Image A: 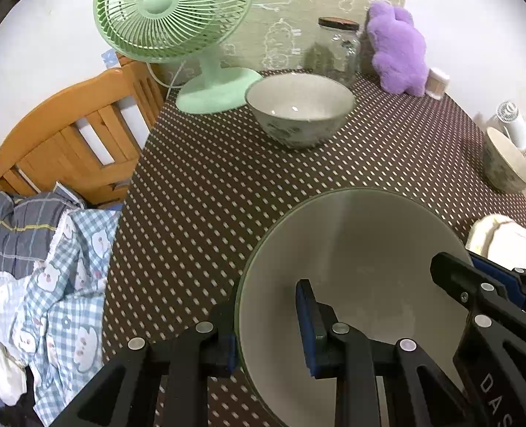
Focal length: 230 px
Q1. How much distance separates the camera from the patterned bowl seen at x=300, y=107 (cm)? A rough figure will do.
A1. approximately 27 cm

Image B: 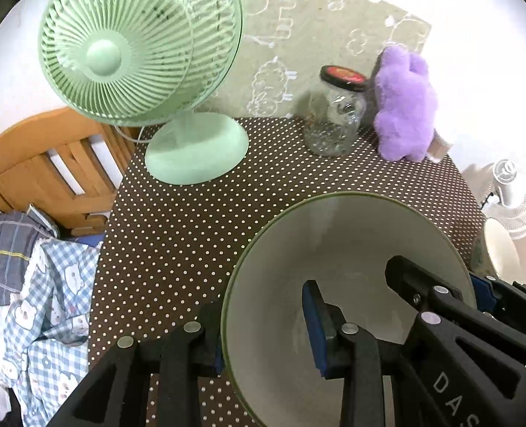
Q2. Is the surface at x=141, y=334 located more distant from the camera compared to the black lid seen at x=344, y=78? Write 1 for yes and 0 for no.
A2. 0

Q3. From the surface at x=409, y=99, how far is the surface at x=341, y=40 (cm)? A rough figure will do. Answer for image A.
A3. approximately 20 cm

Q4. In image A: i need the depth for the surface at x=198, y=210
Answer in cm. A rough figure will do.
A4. approximately 23 cm

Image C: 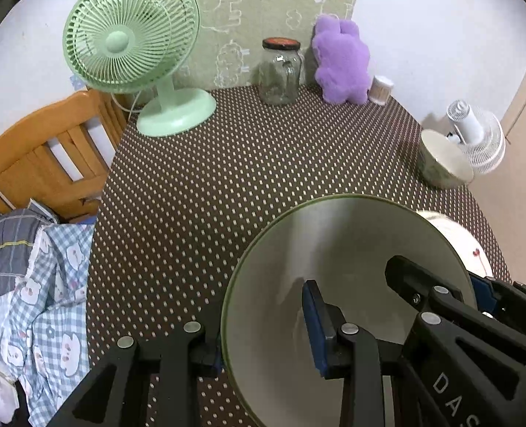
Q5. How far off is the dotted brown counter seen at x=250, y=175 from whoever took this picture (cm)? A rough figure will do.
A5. approximately 32 cm

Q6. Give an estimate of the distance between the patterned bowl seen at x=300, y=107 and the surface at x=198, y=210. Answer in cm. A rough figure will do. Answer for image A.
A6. approximately 18 cm

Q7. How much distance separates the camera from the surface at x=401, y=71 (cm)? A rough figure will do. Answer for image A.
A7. approximately 32 cm

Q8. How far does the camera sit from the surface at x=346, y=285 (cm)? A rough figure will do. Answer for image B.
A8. approximately 13 cm

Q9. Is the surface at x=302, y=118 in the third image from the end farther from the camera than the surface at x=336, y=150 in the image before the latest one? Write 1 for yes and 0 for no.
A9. 0

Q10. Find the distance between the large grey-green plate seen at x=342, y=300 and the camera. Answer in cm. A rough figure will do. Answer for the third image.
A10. approximately 12 cm

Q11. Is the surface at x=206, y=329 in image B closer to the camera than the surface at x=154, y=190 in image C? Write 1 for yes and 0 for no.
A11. 1

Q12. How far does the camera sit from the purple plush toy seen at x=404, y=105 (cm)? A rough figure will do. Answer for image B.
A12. approximately 29 cm

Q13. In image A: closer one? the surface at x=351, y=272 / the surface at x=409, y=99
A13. the surface at x=351, y=272

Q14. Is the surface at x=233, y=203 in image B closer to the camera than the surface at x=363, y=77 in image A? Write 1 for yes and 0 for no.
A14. 1

